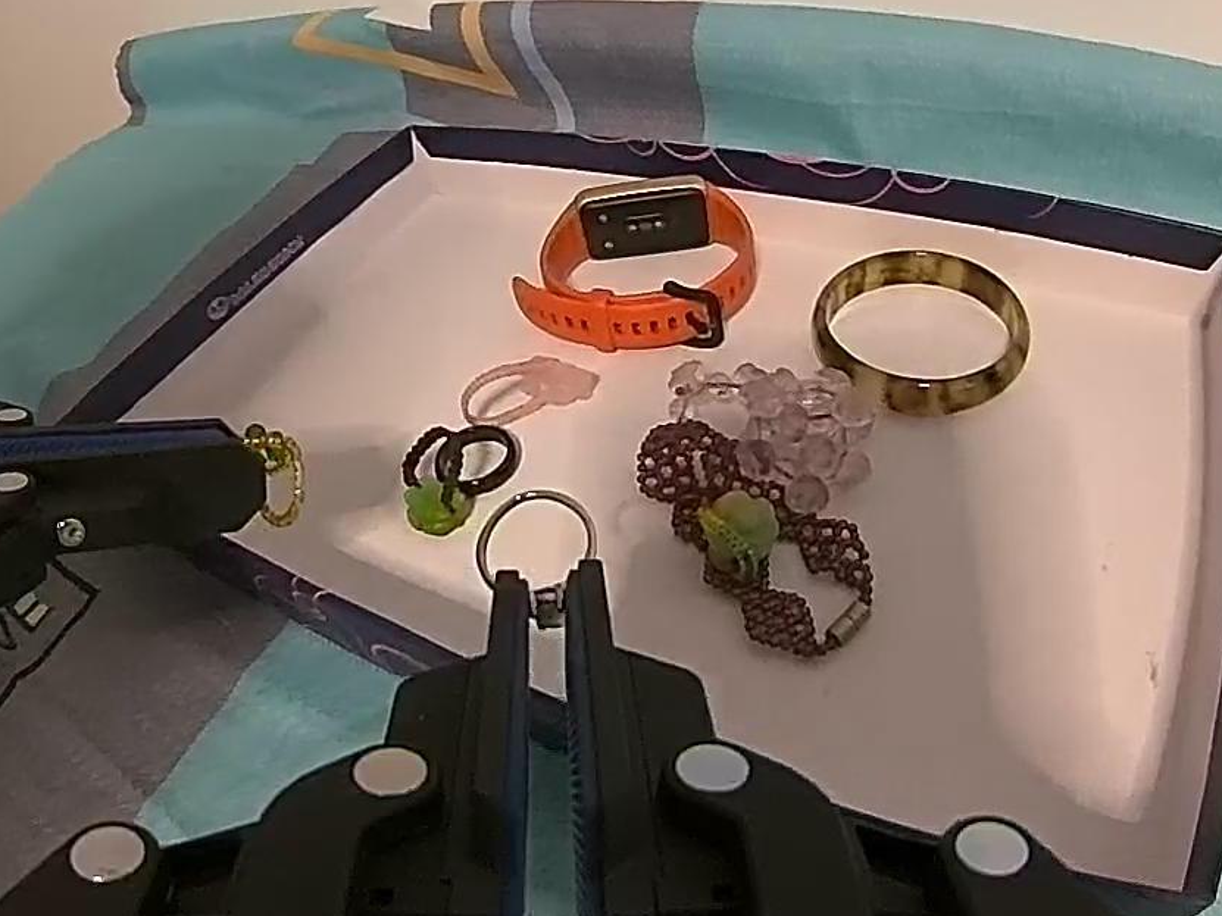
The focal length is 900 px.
Query: If the robot picked up the green charm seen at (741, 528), which way would it have to carry it in the image to reach the orange watch, down or up?
Result: Up.
Query: Does the width of the orange watch exceed 0.12 m?
Result: No.
Query: Does sliding the green charm across to the orange watch bring it closer to the camera or take it farther from the camera?
Result: Farther.
